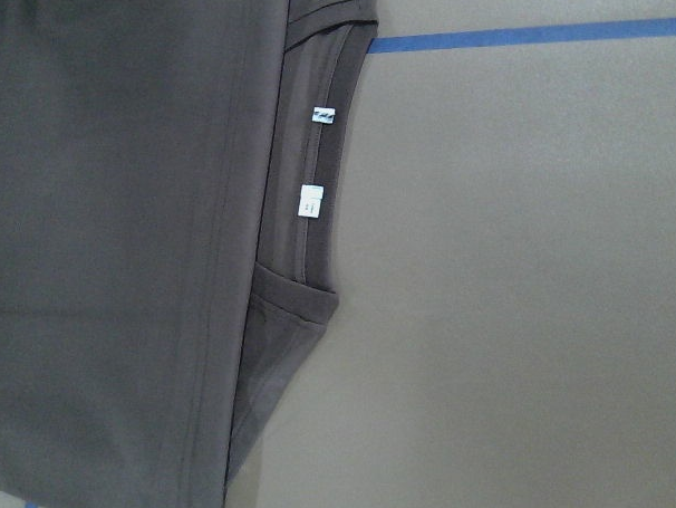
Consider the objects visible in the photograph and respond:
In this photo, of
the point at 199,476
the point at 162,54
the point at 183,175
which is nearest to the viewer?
the point at 199,476

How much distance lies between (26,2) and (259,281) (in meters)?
0.306

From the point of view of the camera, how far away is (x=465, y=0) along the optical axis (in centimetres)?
30.3

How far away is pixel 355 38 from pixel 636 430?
0.849 ft

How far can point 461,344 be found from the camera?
0.269m

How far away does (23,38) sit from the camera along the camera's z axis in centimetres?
39.3

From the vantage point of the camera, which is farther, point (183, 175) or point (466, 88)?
point (183, 175)

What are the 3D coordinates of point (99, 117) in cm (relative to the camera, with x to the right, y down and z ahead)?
(-16.6, -9.5, 35.8)

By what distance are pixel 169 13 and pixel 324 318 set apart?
0.243 metres

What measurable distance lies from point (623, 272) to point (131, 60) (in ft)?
1.109

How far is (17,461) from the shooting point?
321mm

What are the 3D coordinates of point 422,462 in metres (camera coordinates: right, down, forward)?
(0.043, 0.106, 0.264)

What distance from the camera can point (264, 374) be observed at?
0.959ft

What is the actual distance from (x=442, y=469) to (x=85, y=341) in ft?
0.751

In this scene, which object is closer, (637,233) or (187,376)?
(637,233)

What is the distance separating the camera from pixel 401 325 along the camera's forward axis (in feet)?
0.916

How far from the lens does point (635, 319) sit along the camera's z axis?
250 mm

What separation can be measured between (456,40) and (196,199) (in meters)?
0.183

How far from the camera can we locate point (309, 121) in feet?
1.021

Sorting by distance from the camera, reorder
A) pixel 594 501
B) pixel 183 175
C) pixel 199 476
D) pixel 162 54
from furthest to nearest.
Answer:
pixel 162 54
pixel 183 175
pixel 199 476
pixel 594 501

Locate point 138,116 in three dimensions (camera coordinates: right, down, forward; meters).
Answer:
(-0.135, -0.093, 0.349)

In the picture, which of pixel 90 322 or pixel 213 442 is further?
pixel 90 322

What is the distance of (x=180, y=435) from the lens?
11.73 inches
